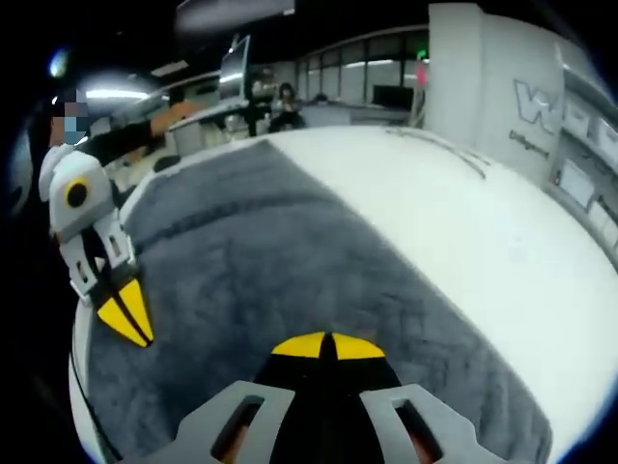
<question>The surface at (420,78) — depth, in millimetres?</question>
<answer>I'd estimate 1766 millimetres.</answer>
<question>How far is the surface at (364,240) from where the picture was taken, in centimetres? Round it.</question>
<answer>I'd estimate 19 centimetres.</answer>
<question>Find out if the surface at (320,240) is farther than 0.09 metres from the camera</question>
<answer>yes</answer>
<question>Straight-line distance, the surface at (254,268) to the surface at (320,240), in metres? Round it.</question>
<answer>About 0.07 metres.</answer>
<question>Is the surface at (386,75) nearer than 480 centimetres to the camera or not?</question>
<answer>yes</answer>
